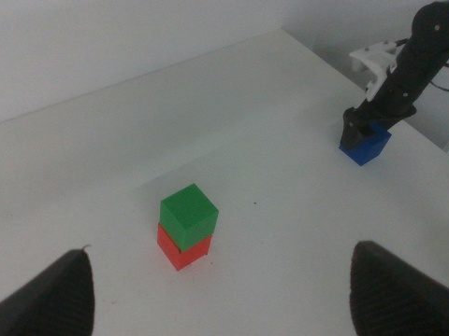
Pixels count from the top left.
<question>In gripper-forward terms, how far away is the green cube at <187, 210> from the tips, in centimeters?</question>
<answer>33.5</answer>
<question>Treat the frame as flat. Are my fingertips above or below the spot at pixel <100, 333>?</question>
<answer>above</answer>
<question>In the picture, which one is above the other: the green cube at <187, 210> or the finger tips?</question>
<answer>the green cube at <187, 210></answer>
